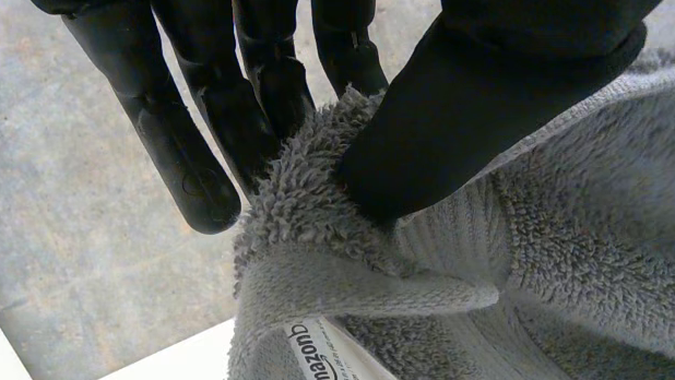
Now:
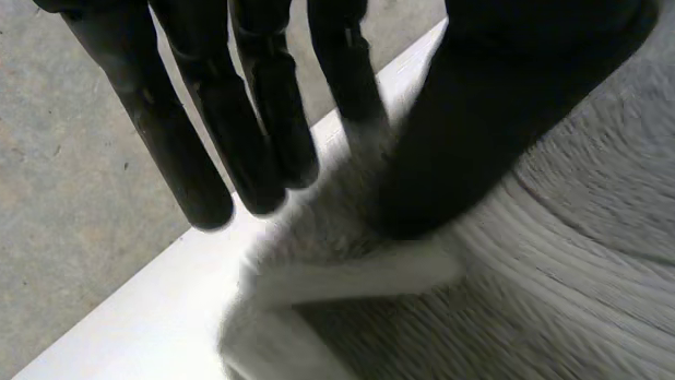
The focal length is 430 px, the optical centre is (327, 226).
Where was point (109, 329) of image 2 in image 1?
[220, 348]
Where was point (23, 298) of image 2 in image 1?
[168, 303]
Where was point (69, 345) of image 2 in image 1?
[187, 350]
